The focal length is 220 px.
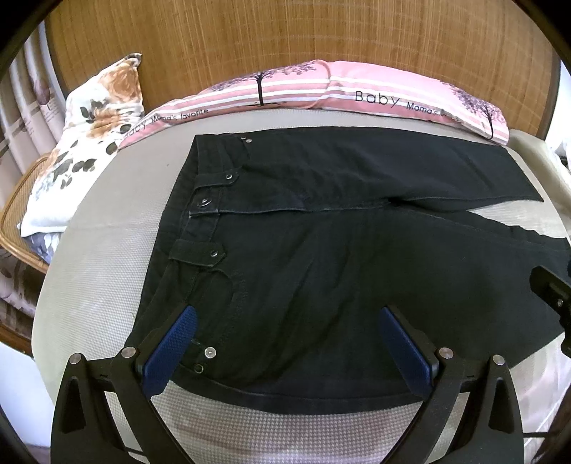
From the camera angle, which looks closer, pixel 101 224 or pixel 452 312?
pixel 452 312

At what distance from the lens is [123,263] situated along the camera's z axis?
226 mm

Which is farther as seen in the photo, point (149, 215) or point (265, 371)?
point (149, 215)

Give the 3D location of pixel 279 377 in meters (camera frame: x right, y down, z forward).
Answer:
(-0.005, 0.104, 0.145)

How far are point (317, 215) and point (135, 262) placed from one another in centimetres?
22.7

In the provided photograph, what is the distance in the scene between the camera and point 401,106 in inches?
13.54

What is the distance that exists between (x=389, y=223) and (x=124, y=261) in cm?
32.5

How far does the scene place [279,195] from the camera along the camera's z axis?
0.239 m

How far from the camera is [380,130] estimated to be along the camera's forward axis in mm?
339

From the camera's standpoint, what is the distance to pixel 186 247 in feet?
0.696

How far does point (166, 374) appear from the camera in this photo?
71 mm

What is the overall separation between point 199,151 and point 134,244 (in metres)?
0.170

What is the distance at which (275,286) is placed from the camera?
189 millimetres

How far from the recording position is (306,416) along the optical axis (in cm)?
12.9

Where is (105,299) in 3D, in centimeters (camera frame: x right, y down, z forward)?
(-22.5, 7.3, 19.7)

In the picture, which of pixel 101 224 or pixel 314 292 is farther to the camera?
pixel 101 224

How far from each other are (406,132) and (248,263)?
1.235ft
